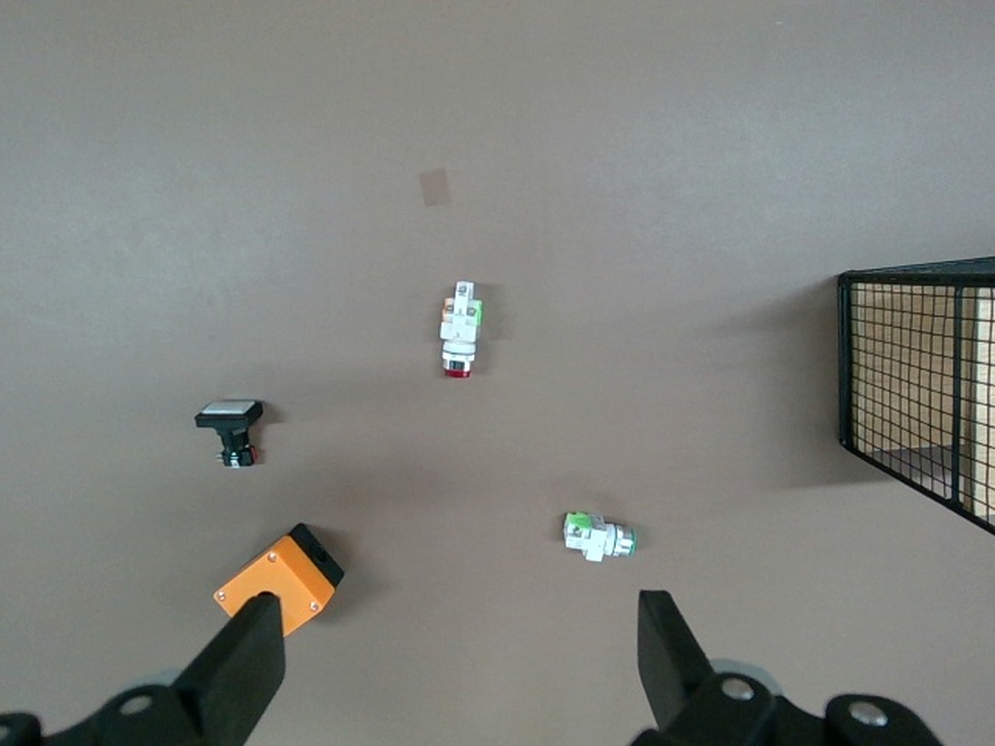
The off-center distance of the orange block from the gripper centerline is seven inches to the left.
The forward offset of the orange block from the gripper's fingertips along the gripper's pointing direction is fourteen inches.
